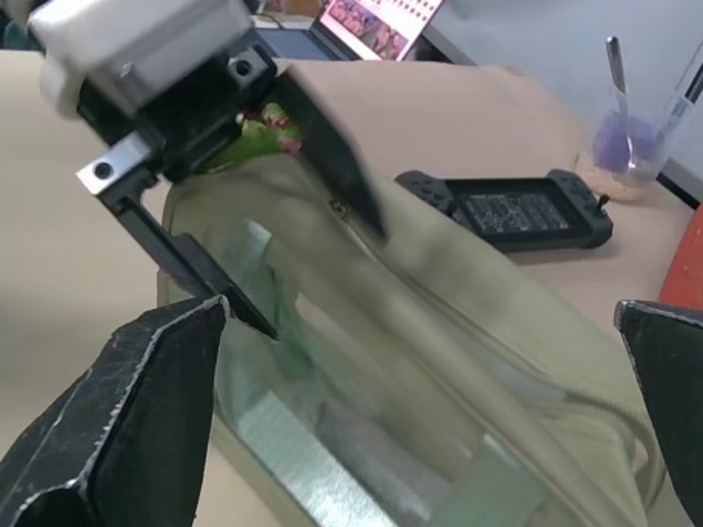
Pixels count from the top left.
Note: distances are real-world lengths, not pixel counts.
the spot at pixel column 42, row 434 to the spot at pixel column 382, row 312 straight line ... 15.9 centimeters
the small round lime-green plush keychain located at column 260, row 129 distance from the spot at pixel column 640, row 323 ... 16.3 centimeters
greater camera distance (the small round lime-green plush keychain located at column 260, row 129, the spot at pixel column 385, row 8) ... the spot at pixel column 385, row 8
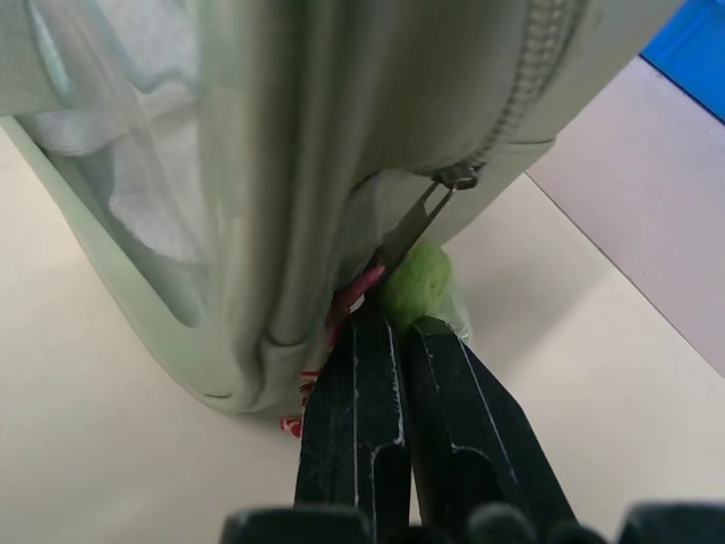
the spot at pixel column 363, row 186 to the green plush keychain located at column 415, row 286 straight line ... 3.3 centimeters
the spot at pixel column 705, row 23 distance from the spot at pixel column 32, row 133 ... 34.3 centimeters
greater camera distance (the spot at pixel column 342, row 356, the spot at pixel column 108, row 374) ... the spot at pixel column 108, row 374
